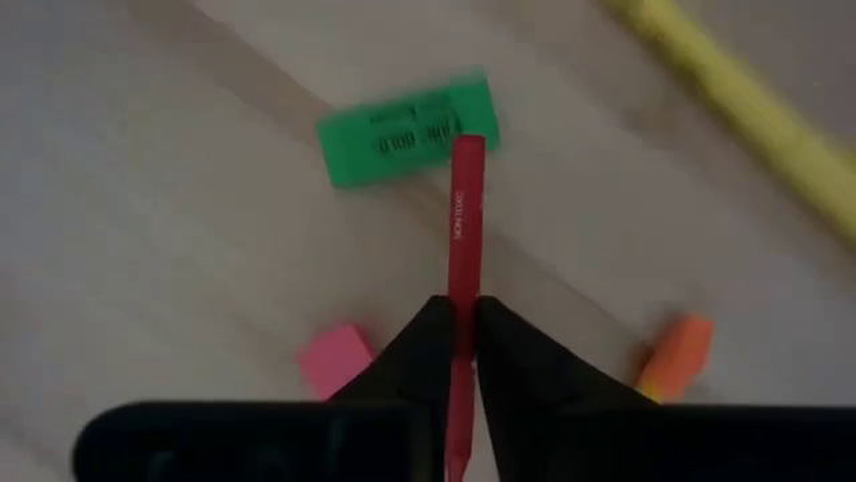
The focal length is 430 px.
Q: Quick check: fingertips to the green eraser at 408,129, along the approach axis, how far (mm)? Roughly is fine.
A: about 26 mm
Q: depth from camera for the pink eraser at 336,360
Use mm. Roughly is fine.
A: about 121 mm
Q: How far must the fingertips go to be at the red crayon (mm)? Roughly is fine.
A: about 24 mm
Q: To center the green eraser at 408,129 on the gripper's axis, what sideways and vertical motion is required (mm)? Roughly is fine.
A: left 16 mm; up 45 mm
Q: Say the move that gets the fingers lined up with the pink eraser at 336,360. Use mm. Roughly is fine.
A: left 37 mm; down 16 mm
